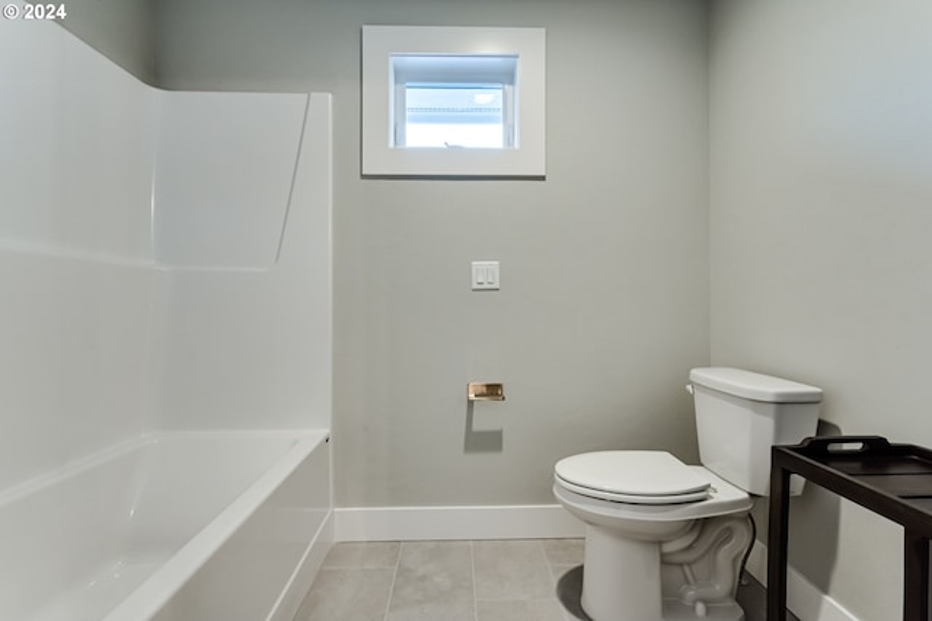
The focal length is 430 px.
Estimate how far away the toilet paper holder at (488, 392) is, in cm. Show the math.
Endpoints: (467, 392), (504, 392)
Real size ≈ 15.8 cm
Apparent size = 504 − 467 = 37 px
Depth = focal length × real size / apparent size = 430 × 15.8 / 37 = 183.6 cm
